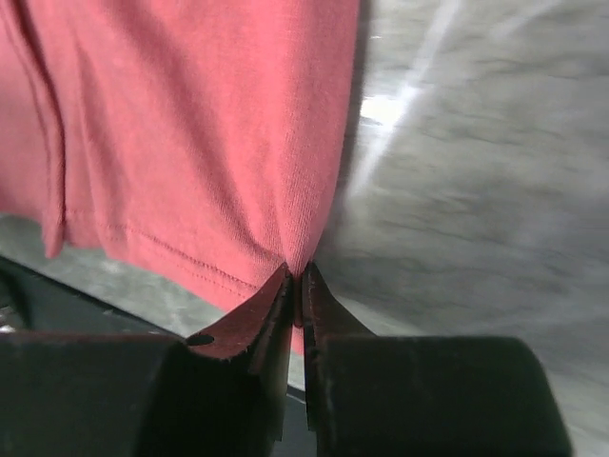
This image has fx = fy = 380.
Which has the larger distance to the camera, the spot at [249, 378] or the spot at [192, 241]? spot at [192, 241]
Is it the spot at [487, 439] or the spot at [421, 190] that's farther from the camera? spot at [421, 190]
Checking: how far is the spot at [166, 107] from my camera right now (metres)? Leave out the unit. 0.137
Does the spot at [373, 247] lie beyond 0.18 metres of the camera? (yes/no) No.
